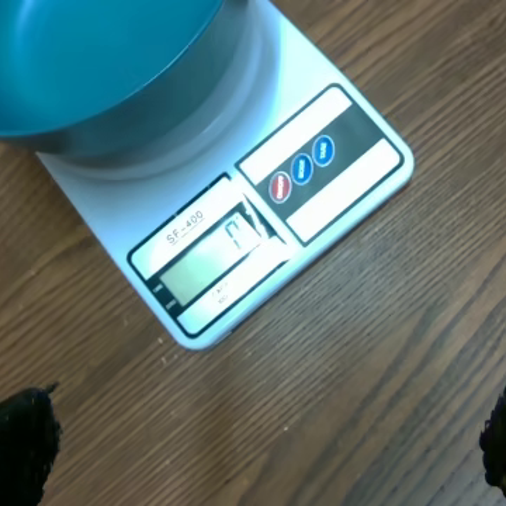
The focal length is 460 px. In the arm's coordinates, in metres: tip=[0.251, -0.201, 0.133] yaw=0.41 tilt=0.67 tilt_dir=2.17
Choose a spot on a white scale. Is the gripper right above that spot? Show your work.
White scale: pixel (217, 210)
Spot straight below the gripper: (316, 377)
Gap right in the image: about -0.048 m
Gap up in the image: about 0.082 m
Image right, in the arm's axes = (cos(yaw), sin(yaw)) = (cos(0.41), sin(0.41)) = (0.917, 0.399)
Image up, in the arm's axes = (-sin(yaw), cos(yaw)) = (-0.399, 0.917)
Move = gap right * image right + gap up * image up = -0.048 * (0.917, 0.399) + 0.082 * (-0.399, 0.917) = (-0.077, 0.056) m
Goal = tip + move = (0.251, -0.201) + (-0.077, 0.056) = (0.174, -0.145) m
Distance to move = sqrt((-0.077)^2 + 0.056^2) = 0.095 m
Lined up (within 0.02 m)? 0.095 >= 0.02, so no
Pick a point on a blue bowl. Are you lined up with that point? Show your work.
Blue bowl: pixel (68, 78)
Spot straight below the gripper: (316, 377)
Gap right in the image: about -0.125 m
Gap up in the image: about 0.150 m
Image right, in the arm's axes = (cos(yaw), sin(yaw)) = (cos(0.41), sin(0.41)) = (0.917, 0.399)
Image up, in the arm's axes = (-sin(yaw), cos(yaw)) = (-0.399, 0.917)
Move = gap right * image right + gap up * image up = -0.125 * (0.917, 0.399) + 0.150 * (-0.399, 0.917) = (-0.174, 0.088) m
Goal = tip + move = (0.251, -0.201) + (-0.174, 0.088) = (0.077, -0.113) m
Distance to move = sqrt((-0.174)^2 + 0.088^2) = 0.195 m
Lined up (within 0.02 m)? 0.195 >= 0.02, so no
